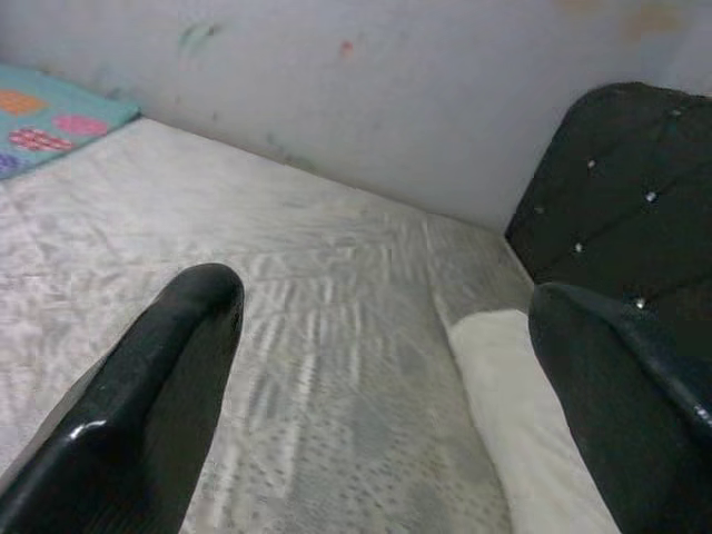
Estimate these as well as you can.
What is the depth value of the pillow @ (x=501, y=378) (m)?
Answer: 0.66 m
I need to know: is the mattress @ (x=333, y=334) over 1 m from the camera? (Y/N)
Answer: N
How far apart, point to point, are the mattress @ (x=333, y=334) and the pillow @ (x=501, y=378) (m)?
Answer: 0.27 m
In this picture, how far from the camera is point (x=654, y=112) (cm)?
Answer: 97 cm
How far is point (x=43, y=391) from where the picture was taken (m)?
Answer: 0.50 m
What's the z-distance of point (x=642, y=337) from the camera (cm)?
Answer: 7 cm
